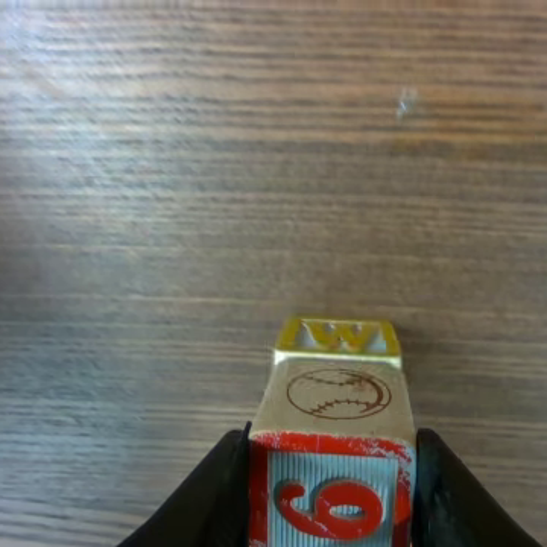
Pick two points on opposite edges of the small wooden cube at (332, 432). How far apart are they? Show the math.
True size ~ 2.9 cm
Opposite edges: (251, 432), (415, 432)
Size in pixels = 415 - 251 = 164 px
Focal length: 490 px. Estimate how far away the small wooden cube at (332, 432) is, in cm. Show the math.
Distance = focal length * true size / size in pixels = 490 * 2.9 / 164 = 8.7 cm
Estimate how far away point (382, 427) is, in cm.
8.7
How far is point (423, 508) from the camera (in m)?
0.081
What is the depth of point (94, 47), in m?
0.132
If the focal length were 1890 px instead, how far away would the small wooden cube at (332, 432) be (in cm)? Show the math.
Distance = focal length * true size / size in pixels = 1890 * 2.9 / 164 = 33.4 cm
